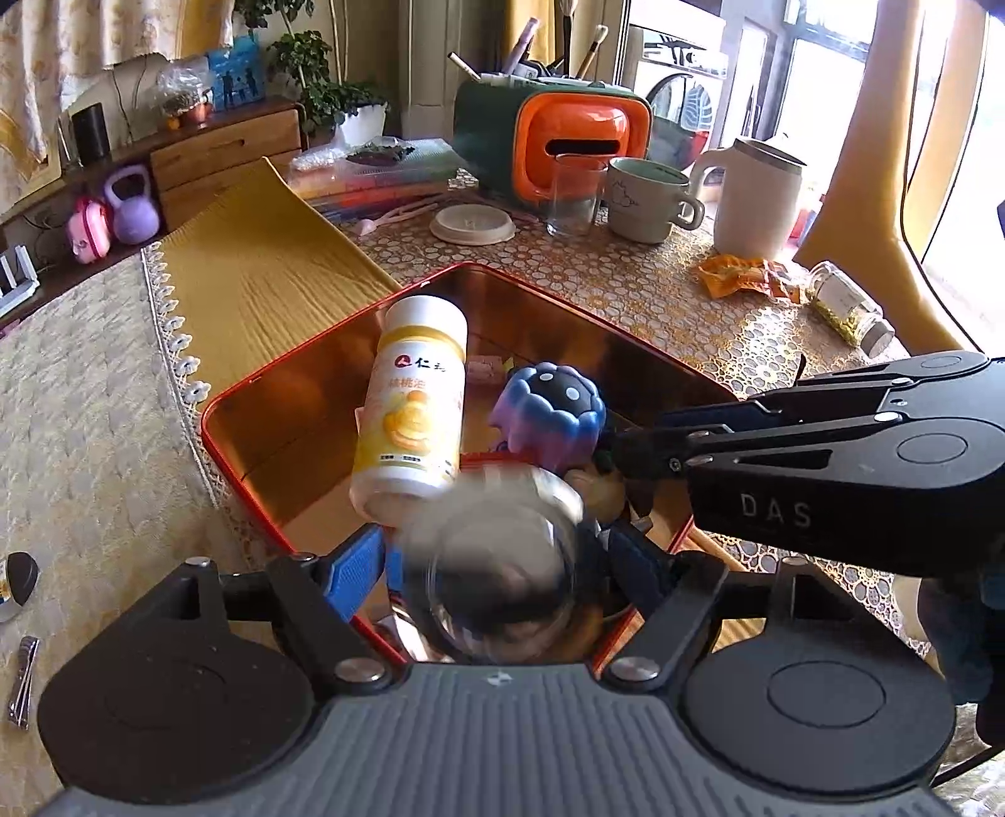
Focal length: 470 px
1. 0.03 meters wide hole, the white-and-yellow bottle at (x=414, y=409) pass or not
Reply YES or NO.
NO.
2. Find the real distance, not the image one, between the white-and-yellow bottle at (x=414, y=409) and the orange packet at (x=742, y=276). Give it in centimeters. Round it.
That's roughly 35 centimeters.
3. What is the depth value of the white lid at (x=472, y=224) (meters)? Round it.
Somewhere near 0.44 meters.
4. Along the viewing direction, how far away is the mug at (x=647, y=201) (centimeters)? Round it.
It's about 41 centimeters away.
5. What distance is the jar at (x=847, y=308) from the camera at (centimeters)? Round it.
The jar at (x=847, y=308) sits about 35 centimeters away.
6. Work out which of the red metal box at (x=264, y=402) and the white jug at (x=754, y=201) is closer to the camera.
It looks like the red metal box is nearer.
